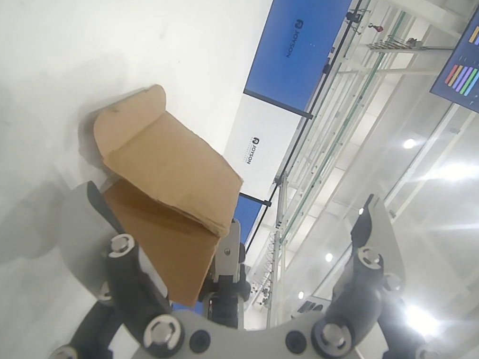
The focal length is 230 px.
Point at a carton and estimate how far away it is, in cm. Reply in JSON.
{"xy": [174, 196], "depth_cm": 12.9}
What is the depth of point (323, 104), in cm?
524.0
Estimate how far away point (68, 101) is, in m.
0.09
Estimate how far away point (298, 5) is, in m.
2.49
